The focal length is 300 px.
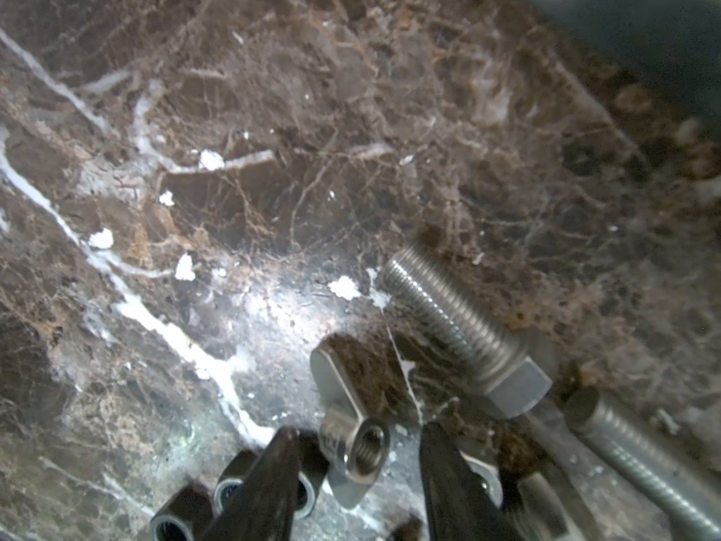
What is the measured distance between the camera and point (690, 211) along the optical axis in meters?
0.083

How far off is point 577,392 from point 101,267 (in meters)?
0.179

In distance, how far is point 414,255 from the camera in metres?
0.086

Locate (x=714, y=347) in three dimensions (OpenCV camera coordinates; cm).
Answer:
(10.1, 2.0, 8.7)

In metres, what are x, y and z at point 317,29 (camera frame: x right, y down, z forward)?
(-0.014, -0.071, 0.094)

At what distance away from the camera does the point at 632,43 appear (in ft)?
0.226

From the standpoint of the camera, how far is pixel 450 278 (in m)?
0.085

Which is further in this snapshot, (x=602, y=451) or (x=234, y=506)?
(x=602, y=451)

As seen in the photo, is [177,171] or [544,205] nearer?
[544,205]

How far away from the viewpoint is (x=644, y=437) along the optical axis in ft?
0.265

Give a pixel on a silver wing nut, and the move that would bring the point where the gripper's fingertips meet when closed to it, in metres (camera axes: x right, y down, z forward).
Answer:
(356,450), offset (0.000, 0.002, 0.000)

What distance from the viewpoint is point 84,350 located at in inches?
5.24

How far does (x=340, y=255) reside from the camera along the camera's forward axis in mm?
104

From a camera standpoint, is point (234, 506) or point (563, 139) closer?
point (234, 506)

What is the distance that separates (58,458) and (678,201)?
0.861 feet

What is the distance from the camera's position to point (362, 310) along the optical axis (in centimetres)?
10.5

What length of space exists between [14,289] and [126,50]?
0.368 feet
